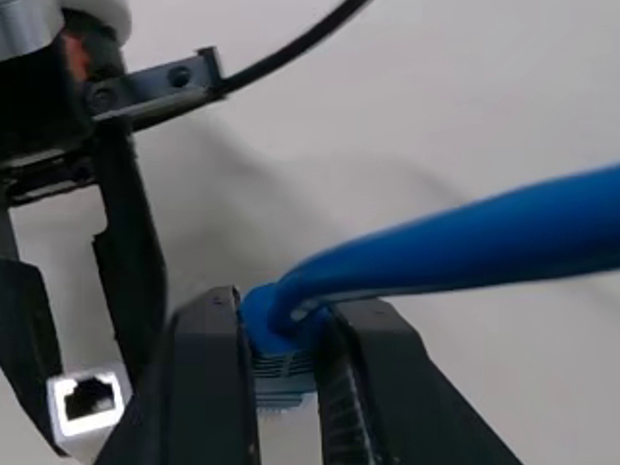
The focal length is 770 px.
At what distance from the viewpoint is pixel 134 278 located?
0.165 meters

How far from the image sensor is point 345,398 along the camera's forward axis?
7.5cm

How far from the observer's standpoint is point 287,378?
95 mm

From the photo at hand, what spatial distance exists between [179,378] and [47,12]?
8.4 centimetres

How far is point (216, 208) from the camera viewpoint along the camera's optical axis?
27.6 cm

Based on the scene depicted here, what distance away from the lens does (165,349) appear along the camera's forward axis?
0.250 feet

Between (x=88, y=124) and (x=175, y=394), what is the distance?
0.109 m

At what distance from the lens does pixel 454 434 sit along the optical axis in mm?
69

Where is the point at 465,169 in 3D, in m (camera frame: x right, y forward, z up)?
(0.053, 0.275, 0.022)

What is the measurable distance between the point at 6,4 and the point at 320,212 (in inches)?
6.29

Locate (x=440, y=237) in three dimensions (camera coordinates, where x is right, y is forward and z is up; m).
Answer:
(0.010, 0.060, 0.000)

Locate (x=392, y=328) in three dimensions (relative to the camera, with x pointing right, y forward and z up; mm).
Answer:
(8, 81, -10)

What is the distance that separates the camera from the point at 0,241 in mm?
176

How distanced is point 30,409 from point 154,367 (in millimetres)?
100

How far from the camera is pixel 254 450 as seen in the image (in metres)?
0.066

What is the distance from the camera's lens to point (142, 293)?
0.165 metres
